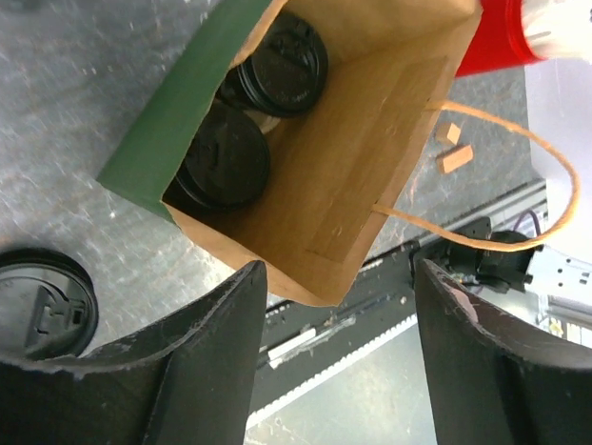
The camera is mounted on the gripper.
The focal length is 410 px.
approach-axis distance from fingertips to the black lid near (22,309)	2.5 in
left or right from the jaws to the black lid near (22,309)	Left
